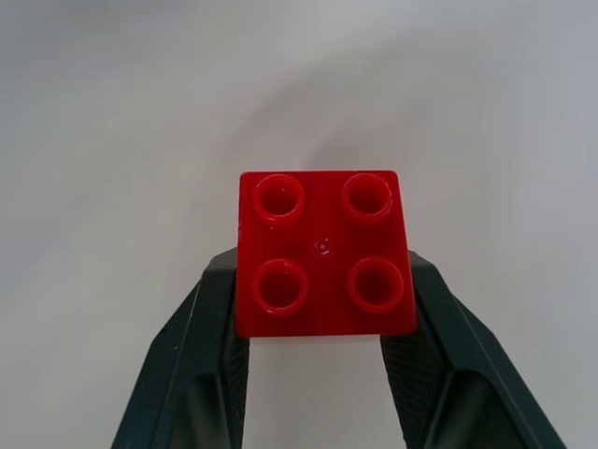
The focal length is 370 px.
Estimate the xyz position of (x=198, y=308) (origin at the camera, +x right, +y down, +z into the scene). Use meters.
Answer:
(-0.017, 0.015, 0.067)

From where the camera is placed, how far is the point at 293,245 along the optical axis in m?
0.070

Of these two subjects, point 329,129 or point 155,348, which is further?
point 329,129

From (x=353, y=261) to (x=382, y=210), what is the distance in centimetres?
1.1

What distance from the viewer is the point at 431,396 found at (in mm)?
62

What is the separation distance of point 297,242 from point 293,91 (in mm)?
104

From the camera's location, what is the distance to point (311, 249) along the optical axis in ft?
0.228

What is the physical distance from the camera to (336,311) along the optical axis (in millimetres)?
66

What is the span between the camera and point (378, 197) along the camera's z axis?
0.072m

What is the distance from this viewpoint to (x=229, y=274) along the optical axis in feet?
0.246

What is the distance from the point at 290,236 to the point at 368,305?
0.063 ft

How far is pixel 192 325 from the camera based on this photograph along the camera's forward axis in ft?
0.209

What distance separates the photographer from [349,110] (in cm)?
15.2

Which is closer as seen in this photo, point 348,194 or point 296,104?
point 348,194

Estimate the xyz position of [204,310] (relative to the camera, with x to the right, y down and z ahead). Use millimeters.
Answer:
(-16, 16, 67)

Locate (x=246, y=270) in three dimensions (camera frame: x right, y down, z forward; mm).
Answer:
(-9, 9, 69)

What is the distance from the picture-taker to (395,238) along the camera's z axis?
71mm

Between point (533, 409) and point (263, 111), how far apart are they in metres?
0.130

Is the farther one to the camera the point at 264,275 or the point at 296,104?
the point at 296,104
